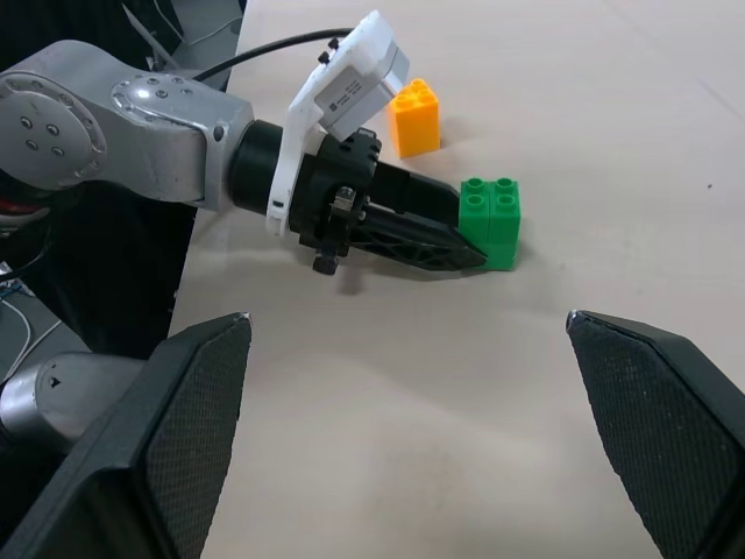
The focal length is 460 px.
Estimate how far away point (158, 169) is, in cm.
21.4
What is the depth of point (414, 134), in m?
0.308
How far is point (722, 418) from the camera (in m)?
0.061
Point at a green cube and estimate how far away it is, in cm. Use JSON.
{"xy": [490, 219], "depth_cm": 22.4}
